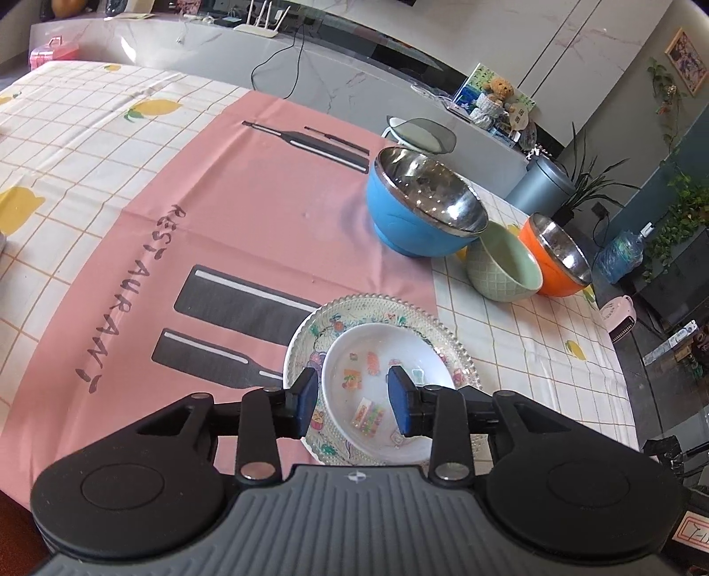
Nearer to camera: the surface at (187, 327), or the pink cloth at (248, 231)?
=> The surface at (187, 327)
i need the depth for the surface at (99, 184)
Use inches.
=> 8.7in
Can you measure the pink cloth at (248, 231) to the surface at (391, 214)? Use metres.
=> 0.122m
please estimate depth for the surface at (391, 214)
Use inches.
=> 11.0in
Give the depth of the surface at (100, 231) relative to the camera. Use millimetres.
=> 201mm
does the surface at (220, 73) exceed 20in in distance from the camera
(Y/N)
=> Y
